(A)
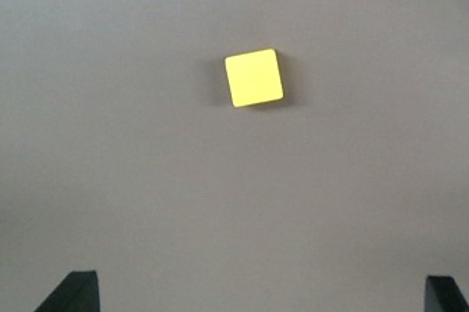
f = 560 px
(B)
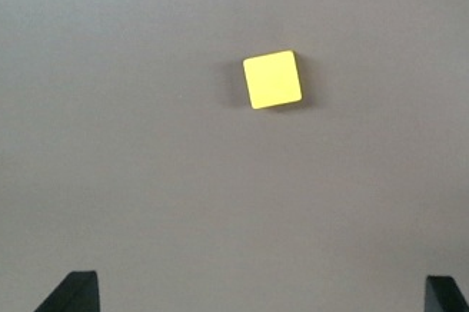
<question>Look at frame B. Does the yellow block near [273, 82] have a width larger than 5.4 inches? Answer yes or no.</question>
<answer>No</answer>
